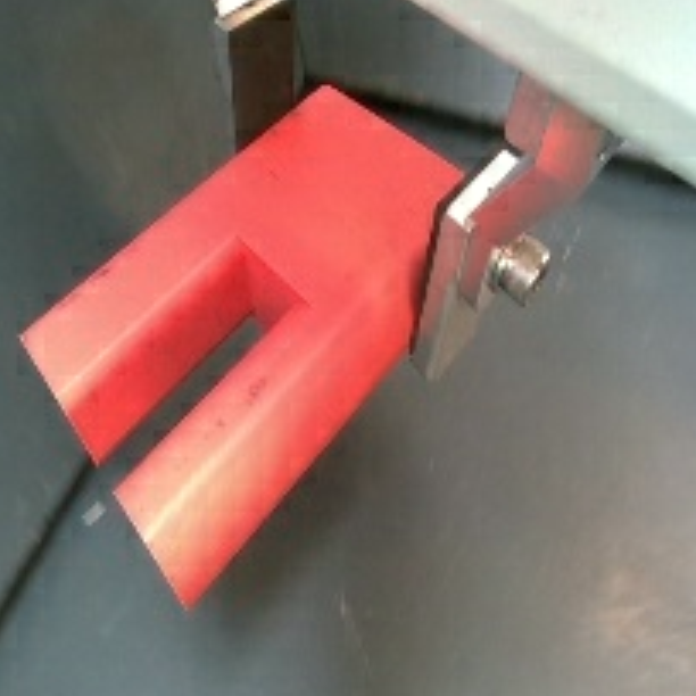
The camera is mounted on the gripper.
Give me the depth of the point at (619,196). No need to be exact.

9 in

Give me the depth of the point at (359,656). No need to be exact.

6 in

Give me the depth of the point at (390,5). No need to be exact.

10 in

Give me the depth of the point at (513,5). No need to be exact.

3 in

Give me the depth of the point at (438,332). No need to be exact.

5 in

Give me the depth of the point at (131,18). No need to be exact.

8 in

